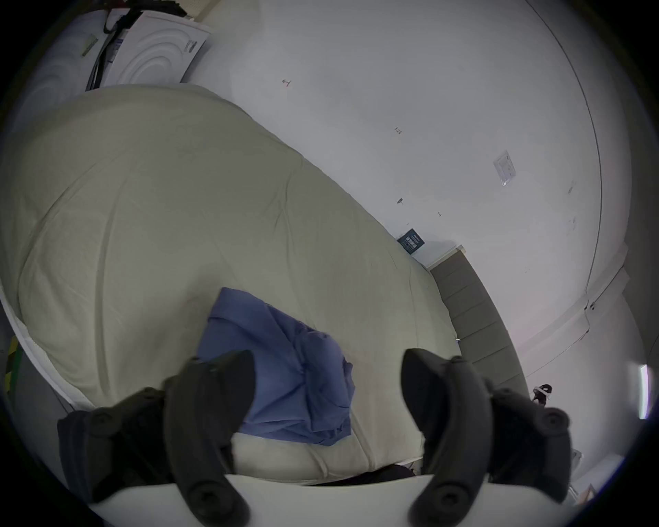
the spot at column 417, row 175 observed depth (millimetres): 1038
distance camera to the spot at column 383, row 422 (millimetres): 306
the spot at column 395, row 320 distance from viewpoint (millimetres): 569
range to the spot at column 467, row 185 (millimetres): 1026
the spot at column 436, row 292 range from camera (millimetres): 1123
